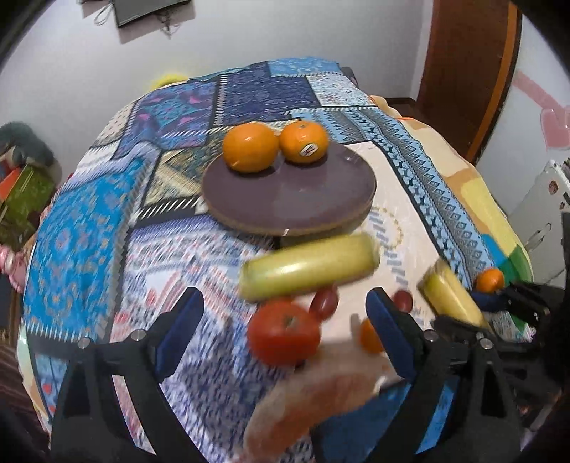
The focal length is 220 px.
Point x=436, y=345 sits 58 mm from the camera.
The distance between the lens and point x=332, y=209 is 205 mm.
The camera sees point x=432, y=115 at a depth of 1522 mm.
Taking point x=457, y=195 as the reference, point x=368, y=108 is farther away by 142 mm.
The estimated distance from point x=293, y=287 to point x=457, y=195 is 270 mm.
